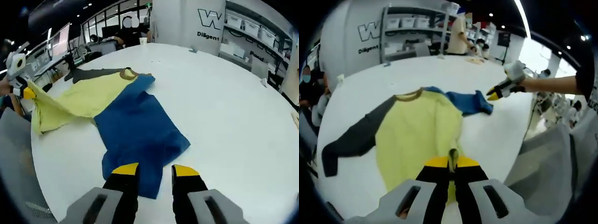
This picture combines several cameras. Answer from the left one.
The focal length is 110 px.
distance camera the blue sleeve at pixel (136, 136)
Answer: Approximately 18.3 cm.
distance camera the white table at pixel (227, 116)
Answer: Approximately 21.2 cm.
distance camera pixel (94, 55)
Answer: Approximately 207.5 cm.
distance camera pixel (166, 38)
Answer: Approximately 211.4 cm.
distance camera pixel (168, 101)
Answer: Approximately 25.5 cm.
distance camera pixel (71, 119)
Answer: Approximately 21.9 cm.
